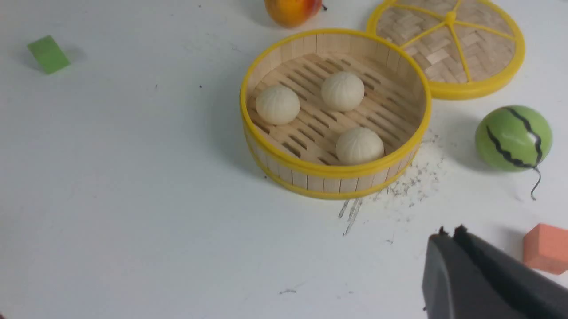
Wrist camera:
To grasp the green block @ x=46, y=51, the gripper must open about 0.037 m.
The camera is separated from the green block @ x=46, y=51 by 0.571 m.
